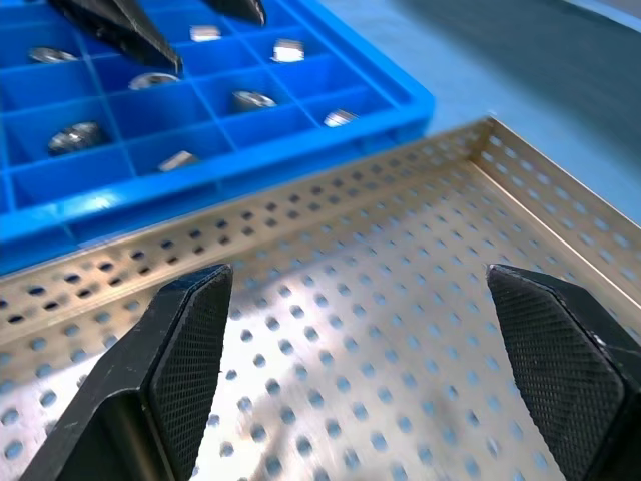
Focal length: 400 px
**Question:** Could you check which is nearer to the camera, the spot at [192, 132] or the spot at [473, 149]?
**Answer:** the spot at [192, 132]

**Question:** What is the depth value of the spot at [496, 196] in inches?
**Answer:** 11.3 inches

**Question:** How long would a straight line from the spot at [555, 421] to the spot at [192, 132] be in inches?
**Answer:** 8.8 inches

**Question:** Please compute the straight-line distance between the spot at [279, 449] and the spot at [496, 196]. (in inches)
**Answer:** 8.9 inches

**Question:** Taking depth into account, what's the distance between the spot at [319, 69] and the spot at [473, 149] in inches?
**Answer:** 5.3 inches

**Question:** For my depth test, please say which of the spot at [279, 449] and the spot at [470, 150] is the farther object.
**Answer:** the spot at [470, 150]

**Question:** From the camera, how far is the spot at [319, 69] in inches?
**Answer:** 12.2 inches

